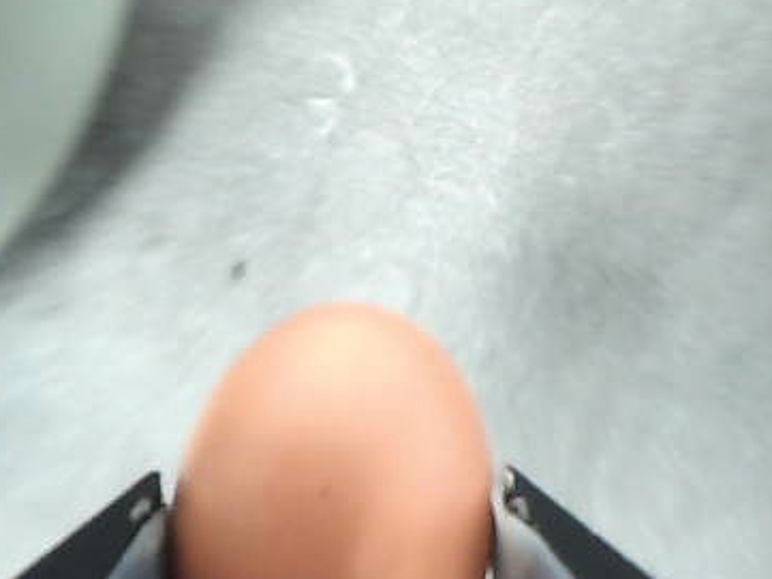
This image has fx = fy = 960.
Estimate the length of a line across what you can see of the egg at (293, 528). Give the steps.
Real size ≈ 4.0 cm
Opposite edges: (172, 528), (490, 528)
Size in pixels = 490 - 172 = 318 px
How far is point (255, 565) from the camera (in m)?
0.109
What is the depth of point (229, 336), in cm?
24.8
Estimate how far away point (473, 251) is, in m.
0.242
